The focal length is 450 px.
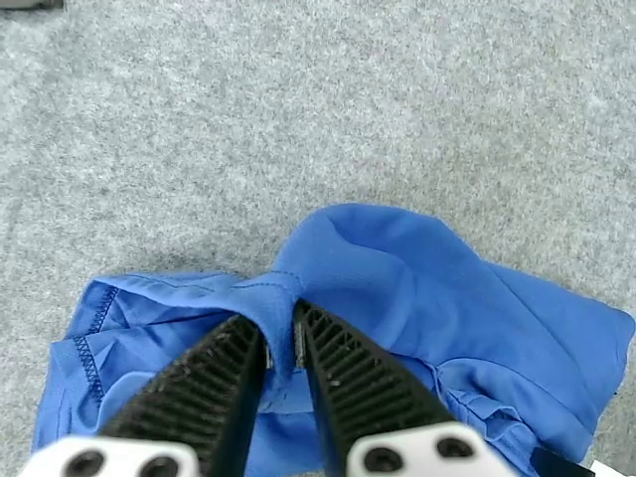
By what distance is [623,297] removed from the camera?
12.65 inches

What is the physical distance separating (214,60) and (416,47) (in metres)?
0.131

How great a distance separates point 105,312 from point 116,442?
0.173 m

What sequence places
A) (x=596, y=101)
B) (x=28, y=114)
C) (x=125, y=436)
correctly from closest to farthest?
(x=125, y=436), (x=28, y=114), (x=596, y=101)

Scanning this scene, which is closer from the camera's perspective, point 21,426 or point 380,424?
point 380,424

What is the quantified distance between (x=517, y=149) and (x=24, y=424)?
1.151 ft

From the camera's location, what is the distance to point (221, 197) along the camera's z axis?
27.7 cm

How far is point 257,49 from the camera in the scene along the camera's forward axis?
0.279 meters

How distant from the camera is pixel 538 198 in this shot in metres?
0.310

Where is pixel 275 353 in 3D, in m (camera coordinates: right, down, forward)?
(-0.008, 0.031, 0.117)

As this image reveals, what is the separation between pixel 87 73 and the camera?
0.864 ft

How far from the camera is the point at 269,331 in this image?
0.117 meters

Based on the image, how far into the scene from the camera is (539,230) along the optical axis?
1.018 feet

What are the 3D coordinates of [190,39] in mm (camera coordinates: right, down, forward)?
(-70, -116, 273)

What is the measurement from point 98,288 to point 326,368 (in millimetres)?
168

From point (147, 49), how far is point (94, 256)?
126mm

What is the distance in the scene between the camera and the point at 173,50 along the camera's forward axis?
271 millimetres

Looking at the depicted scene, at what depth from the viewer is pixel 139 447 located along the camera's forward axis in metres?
0.074

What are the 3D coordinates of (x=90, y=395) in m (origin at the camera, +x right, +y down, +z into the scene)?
(-0.107, 0.081, 0.225)

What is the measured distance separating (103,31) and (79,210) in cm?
10.5

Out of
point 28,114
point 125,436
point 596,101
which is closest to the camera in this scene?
point 125,436

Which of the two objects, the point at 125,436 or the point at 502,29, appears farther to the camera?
the point at 502,29
